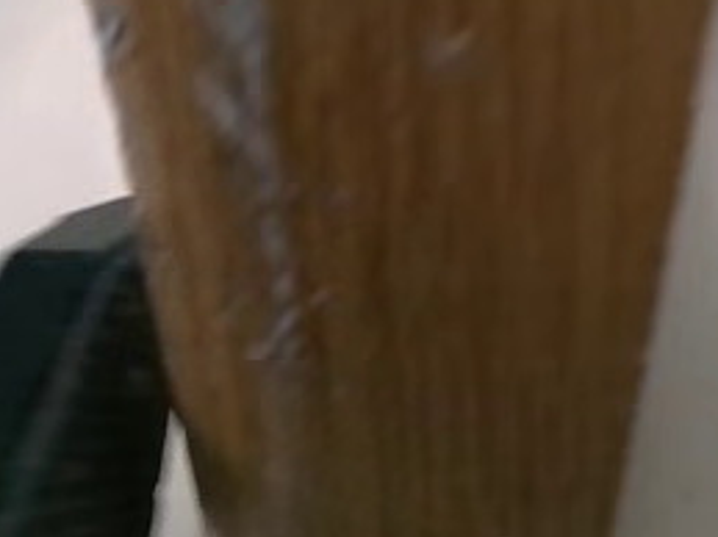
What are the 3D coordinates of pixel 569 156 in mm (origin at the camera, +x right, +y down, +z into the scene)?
(11, -6, 58)

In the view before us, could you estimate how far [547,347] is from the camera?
0.06 meters

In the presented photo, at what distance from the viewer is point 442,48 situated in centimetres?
5.5

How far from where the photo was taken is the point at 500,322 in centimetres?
6.3

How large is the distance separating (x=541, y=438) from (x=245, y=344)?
1.9 cm

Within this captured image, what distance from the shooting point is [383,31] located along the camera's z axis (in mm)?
55

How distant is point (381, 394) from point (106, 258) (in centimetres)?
2.4

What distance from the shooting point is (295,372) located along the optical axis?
0.07 metres

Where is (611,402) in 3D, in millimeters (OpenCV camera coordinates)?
(16, 8, 68)

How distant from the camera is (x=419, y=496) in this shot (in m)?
0.07

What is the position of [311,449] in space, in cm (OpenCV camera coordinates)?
(-0.3, 1.1, 6.8)

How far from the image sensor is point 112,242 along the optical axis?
0.261ft

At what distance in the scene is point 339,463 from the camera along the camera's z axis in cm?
6.9

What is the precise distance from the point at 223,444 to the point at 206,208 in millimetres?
17

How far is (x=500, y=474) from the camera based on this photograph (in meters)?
0.07
